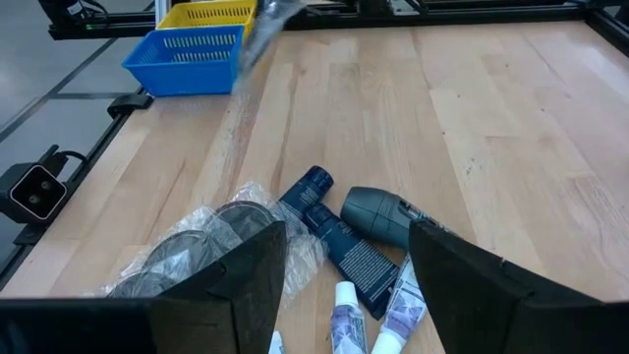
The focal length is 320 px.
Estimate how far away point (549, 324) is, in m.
0.050
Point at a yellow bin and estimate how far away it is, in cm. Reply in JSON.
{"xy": [182, 15], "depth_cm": 56.4}
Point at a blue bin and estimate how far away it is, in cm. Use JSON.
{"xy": [182, 63], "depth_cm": 41.9}
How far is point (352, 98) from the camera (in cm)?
43.7
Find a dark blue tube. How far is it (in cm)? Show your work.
Position in the image: (366, 266)
Edge pixels: (338, 268), (369, 244)
Size in the image = √((369 - 338)² + (268 - 244)²) = 39 px
Physical size ≈ 3.3 cm
Distance = focal length · physical size / size in the image = 320 · 3.3 / 39 = 27.1 cm
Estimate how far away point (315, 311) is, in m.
0.250
